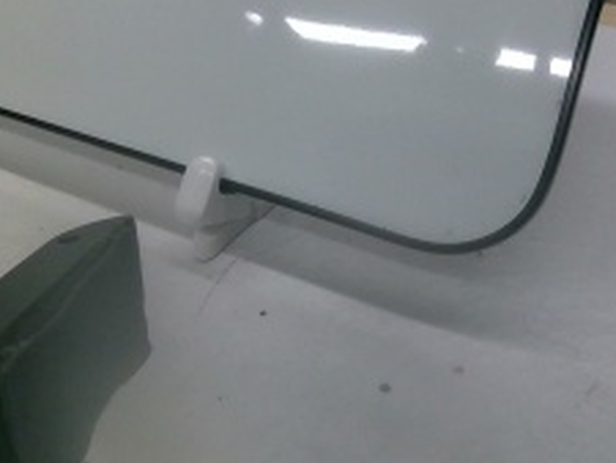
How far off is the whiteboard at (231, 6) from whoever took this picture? 20.1cm from the camera.
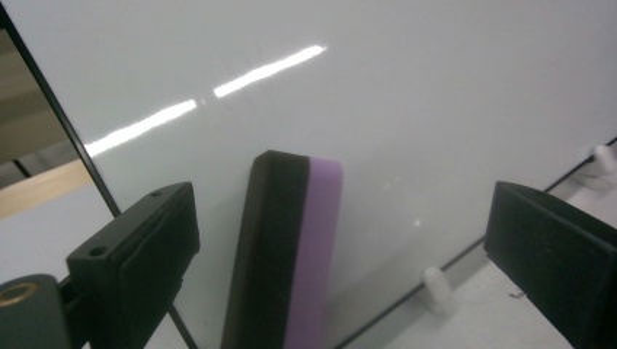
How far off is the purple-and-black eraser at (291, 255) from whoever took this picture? 10.6cm from the camera.
